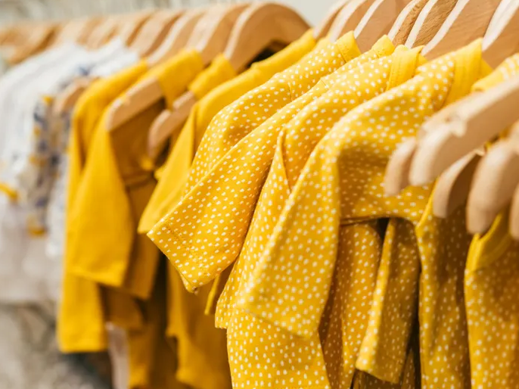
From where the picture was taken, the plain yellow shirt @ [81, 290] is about 40.9 in away.
